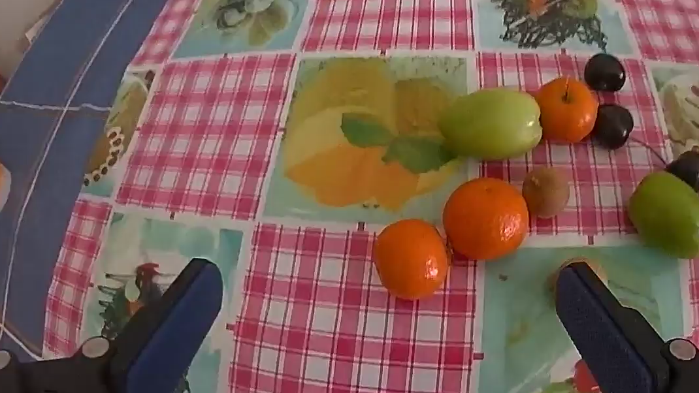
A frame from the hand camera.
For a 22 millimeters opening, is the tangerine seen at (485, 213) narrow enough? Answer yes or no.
No.
